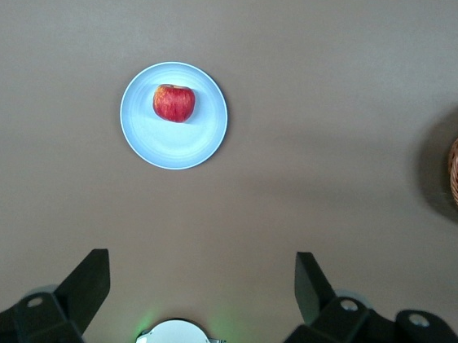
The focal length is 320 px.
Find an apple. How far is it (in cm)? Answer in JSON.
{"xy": [173, 100], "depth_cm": 52.8}
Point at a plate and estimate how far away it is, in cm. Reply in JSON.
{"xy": [169, 145], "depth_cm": 61.2}
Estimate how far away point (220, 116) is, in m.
0.590
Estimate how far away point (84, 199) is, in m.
0.651
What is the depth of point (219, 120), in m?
0.592
